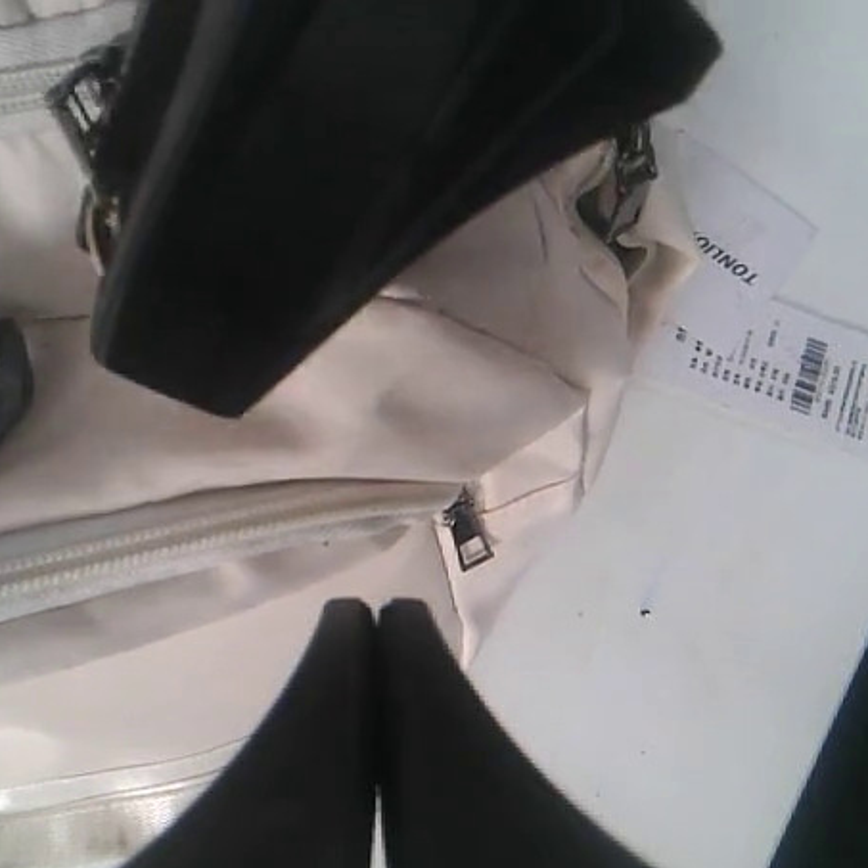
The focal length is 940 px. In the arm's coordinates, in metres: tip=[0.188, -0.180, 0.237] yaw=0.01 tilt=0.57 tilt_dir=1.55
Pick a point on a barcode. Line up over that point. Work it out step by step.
Barcode: pixel (815, 349)
Where the gripper would land: (353, 638)
Error right in the picture ≈ 0.176 m
Error up in the picture ≈ 0.109 m
Picture right, in the arm's axes = (cos(yaw), sin(yaw)) = (cos(0.01), sin(0.01)) = (1.000, 0.010)
Picture up, in the arm's axes = (-sin(yaw), cos(yaw)) = (-0.010, 1.000)
Move = error right × picture right + error up × picture up = 0.176 × (1.000, 0.010) + 0.109 × (-0.010, 1.000) = (0.175, 0.111) m
Target = tip + move = (0.188, -0.180) + (0.175, 0.111) = (0.363, -0.069) m
Length of the move = √(0.175² + 0.111²) = 0.207 m
Already lined up (within 0.02 m)? 0.207 ≥ 0.02, so no
